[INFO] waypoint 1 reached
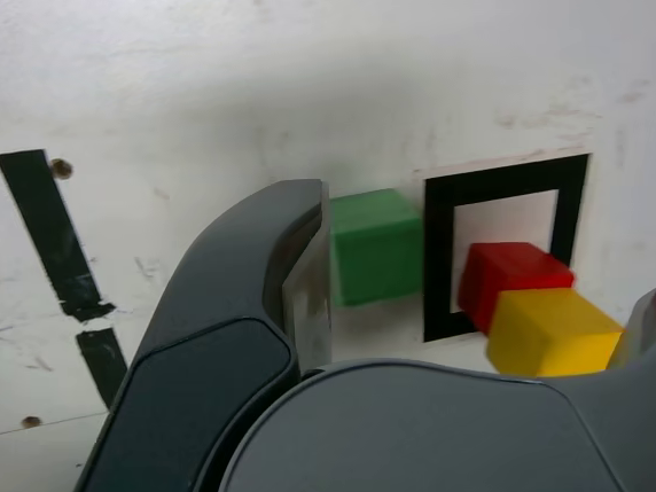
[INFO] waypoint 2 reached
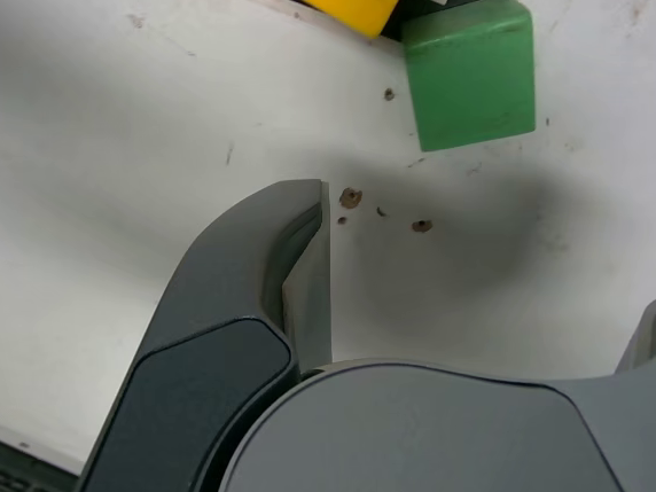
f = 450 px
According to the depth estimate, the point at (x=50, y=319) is 13 inches from the camera.
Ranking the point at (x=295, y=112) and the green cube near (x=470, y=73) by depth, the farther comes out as the point at (x=295, y=112).
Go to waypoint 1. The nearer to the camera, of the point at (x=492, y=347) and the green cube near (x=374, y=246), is the green cube near (x=374, y=246).
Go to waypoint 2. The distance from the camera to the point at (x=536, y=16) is 7 inches.
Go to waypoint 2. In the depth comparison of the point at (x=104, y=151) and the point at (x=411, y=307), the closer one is the point at (x=104, y=151).
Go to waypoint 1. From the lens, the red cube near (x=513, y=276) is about 9 inches away.
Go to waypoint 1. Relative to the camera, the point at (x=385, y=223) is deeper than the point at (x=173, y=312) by 5 inches.
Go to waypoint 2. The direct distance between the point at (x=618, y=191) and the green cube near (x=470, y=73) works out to 4 inches.
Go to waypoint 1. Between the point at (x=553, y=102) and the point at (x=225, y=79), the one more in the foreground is the point at (x=225, y=79).
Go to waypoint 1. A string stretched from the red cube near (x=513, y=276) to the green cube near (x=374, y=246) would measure 3 inches.
